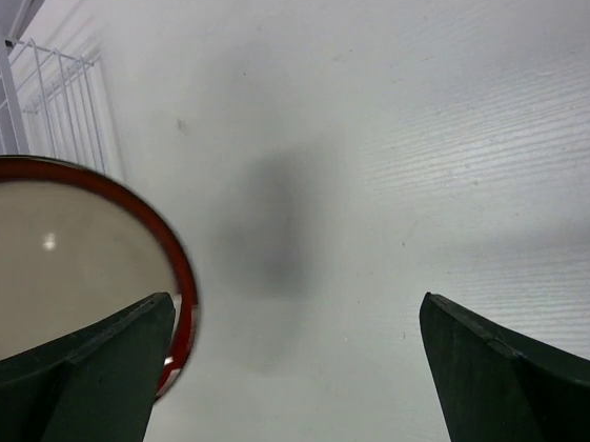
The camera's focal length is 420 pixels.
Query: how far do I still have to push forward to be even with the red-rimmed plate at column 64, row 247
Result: About 3.5 inches.
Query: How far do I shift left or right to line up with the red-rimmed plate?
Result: 5.8 inches left.
